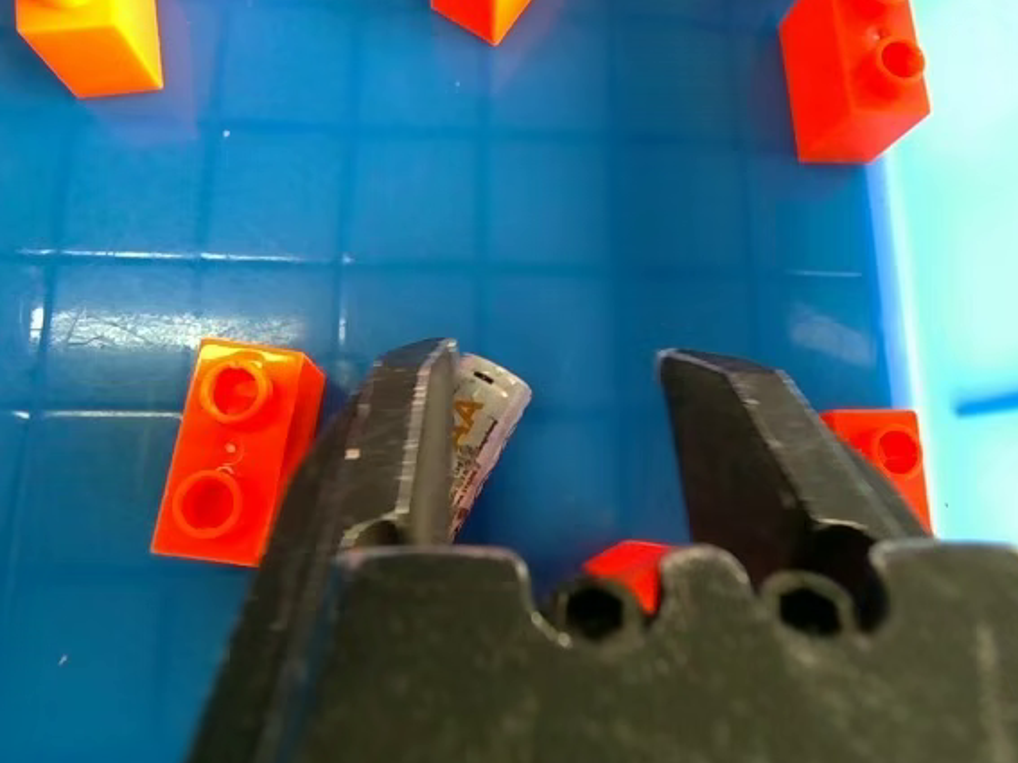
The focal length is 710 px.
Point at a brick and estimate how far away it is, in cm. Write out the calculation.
Location: (234, 449)
Endpoints: (215, 562), (267, 348)
Apparent size = sqrt((267 - 215)^2 + (562 - 348)^2) = 220 px
Physical size: about 3.0 cm
Depth = focal length * physical size / apparent size = 710 * 3.0 / 220 = 9.7 cm
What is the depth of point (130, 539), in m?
0.11
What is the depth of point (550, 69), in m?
0.14
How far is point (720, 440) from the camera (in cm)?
8.8
